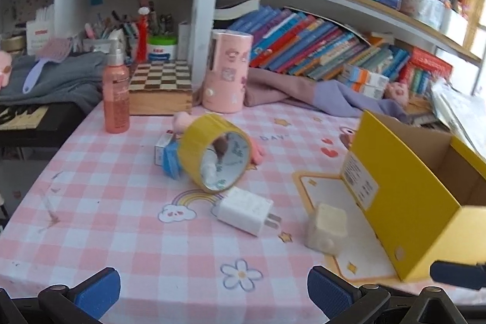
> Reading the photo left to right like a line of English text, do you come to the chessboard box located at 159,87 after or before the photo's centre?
before
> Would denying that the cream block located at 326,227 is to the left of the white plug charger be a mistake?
no
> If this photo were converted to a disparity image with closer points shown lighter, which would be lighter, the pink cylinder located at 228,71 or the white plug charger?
the white plug charger
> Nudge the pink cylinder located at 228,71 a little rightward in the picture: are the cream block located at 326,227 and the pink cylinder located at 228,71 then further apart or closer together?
closer together
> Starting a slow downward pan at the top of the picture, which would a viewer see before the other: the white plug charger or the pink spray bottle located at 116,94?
the pink spray bottle
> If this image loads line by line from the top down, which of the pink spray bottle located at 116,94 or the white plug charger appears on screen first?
the pink spray bottle
